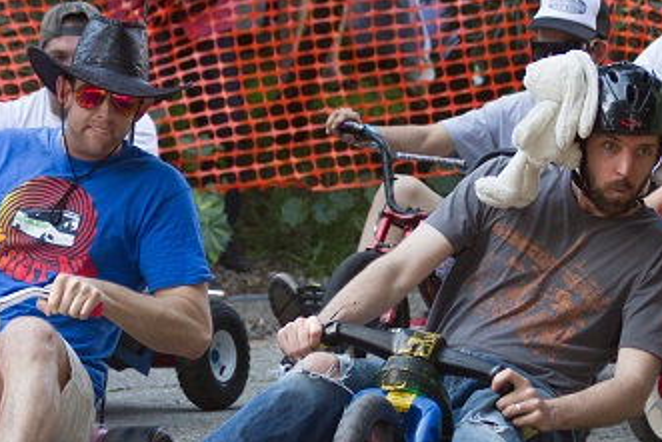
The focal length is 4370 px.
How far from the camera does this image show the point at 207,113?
21.4 metres

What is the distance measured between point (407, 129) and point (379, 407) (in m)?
6.42

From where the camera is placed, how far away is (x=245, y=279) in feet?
73.2

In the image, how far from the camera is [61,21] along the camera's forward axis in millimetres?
15530

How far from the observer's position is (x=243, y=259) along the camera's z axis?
73.4ft

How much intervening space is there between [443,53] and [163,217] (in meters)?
10.6

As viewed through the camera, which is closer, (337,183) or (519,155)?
(519,155)

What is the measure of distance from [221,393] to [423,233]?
6.10 metres

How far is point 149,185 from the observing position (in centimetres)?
1180

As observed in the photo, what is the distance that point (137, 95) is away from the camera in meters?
11.5

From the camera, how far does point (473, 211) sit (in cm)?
1046

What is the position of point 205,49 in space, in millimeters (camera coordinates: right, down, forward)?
(-628, -857, 21788)

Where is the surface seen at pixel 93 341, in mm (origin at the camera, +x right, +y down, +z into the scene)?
(-638, 322, 11708)

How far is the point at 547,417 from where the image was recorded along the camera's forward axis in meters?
9.50

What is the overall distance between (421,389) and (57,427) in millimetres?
1406

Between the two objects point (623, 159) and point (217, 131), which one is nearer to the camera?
point (623, 159)

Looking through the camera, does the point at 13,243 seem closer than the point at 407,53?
Yes

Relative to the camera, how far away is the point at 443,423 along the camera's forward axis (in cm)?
974

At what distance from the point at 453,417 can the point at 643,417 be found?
3.17 metres

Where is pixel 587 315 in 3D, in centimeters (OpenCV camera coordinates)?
(59, 22, 1016)

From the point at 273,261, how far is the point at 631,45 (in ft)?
7.15

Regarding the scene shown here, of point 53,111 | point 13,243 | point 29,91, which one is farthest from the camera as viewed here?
point 29,91

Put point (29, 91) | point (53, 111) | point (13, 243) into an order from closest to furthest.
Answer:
1. point (13, 243)
2. point (53, 111)
3. point (29, 91)
